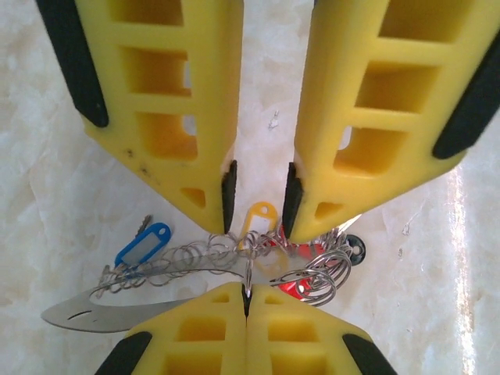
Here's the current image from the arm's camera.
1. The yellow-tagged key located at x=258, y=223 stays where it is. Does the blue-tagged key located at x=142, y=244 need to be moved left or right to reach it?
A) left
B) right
B
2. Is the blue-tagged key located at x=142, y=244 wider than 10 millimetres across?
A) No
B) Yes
B
